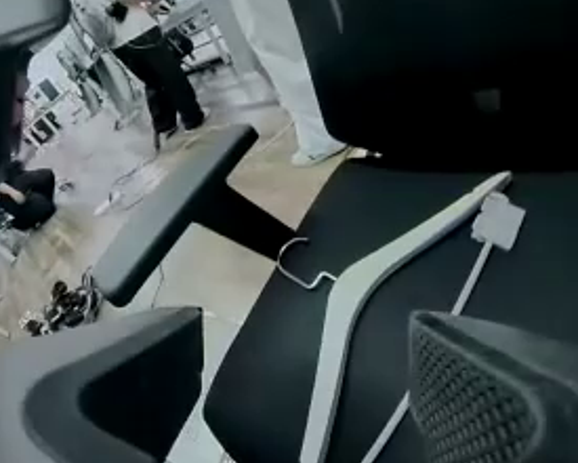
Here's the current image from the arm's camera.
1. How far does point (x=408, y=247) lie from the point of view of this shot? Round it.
36 centimetres from the camera.
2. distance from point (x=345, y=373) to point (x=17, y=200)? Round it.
About 349 centimetres apart.
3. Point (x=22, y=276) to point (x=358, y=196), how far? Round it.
290 centimetres or so.
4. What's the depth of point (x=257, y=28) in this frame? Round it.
Looks like 97 centimetres.
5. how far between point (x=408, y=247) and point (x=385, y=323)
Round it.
Straight line: 9 centimetres.
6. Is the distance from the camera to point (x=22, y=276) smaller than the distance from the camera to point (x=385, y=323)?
Nope
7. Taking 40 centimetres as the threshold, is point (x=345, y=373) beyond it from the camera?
Nope
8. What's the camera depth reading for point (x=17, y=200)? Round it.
The depth is 256 centimetres.
